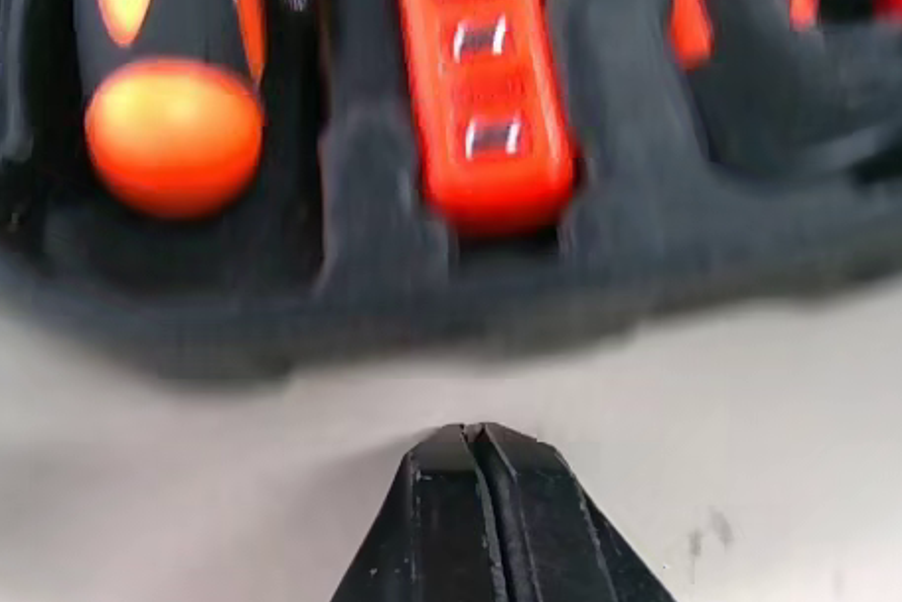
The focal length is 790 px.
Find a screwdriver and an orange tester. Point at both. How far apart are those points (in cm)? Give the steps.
Screwdriver: at (166, 6), depth ≈ 10.2 cm
Orange tester: at (496, 145), depth ≈ 9.9 cm
Gap across the image ≈ 4.7 cm
Depth gap = 10.2 − 9.9 = 0.3 cm
Total distance = √(gap across the image² + depth gap²) = √(4.7² + 0.3²) = 4.7 cm
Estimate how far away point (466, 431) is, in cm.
10.1
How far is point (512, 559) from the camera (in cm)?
6.8
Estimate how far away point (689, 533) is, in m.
0.101
